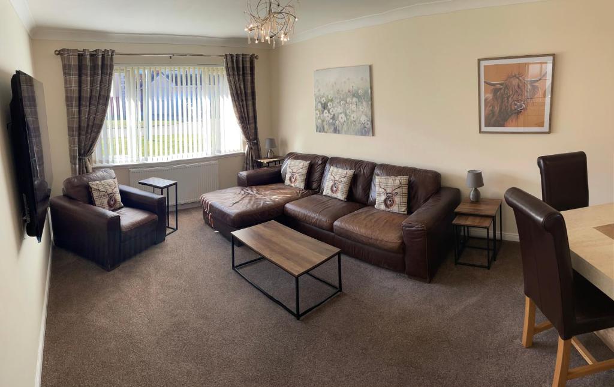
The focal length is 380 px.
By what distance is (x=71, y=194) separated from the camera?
4047 millimetres

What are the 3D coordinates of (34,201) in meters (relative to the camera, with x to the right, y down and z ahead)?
(-1.58, 0.05, 2.19)

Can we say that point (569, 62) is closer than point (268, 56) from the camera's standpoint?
Yes

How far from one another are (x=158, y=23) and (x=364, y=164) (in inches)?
114

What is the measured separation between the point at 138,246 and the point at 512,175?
12.8ft

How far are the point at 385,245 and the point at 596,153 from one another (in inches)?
80.7

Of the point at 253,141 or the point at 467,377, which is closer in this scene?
the point at 467,377

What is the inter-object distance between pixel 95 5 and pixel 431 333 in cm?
400

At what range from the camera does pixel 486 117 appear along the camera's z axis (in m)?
3.82

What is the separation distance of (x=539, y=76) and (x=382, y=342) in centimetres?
282

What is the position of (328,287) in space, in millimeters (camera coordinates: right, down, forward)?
(183, 806, 3264)

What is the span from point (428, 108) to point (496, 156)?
874 mm

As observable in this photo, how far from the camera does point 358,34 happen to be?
4648 mm

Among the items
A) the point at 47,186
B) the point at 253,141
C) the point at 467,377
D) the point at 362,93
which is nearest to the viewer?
the point at 467,377

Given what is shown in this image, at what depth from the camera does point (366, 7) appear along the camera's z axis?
400 centimetres

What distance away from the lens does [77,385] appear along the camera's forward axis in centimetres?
219

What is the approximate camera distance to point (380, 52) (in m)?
4.46

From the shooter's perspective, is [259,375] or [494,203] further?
[494,203]

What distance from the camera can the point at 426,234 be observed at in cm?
316

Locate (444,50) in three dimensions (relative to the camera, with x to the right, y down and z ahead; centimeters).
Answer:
(144, -149, 396)

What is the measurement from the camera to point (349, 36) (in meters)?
4.76

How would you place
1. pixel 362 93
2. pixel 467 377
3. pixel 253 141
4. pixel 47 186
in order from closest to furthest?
pixel 467 377
pixel 47 186
pixel 362 93
pixel 253 141

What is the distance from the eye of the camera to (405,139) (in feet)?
14.6
